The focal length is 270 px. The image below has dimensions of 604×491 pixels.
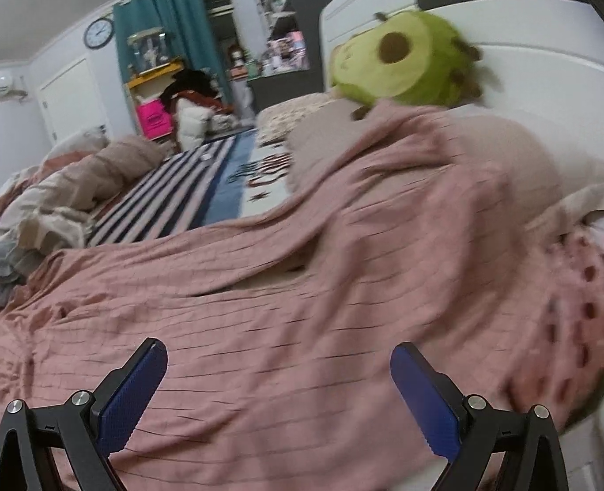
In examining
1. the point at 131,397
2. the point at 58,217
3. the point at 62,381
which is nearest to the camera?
the point at 131,397

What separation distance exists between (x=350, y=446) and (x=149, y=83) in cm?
316.3

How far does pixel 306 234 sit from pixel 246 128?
6.006 feet

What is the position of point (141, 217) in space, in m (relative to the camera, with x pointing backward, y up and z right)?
(-0.556, 0.072, -0.371)

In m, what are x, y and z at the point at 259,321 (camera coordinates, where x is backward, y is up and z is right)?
(-0.220, -0.063, -0.035)

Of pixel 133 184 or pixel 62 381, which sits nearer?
pixel 62 381

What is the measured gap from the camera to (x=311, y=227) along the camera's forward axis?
0.818 feet

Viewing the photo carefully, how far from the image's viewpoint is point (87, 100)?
83.05 inches

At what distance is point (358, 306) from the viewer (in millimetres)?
183

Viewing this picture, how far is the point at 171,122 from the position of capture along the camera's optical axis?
1.855m

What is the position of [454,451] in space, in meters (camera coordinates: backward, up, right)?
(-0.052, -0.057, 0.046)

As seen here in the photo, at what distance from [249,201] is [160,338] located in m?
0.303

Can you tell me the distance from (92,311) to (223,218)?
256 millimetres

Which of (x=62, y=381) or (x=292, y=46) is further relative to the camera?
(x=292, y=46)

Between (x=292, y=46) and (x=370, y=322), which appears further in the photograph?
(x=292, y=46)

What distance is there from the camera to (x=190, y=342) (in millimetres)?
212

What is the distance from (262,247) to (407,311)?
0.183 metres

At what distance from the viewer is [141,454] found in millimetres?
119

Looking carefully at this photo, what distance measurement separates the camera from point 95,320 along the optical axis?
0.761ft

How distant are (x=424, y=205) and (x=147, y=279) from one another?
30.8cm

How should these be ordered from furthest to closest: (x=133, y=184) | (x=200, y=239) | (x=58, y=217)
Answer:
(x=133, y=184), (x=58, y=217), (x=200, y=239)

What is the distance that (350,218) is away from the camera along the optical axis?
0.679 ft

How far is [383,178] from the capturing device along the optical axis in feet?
0.749
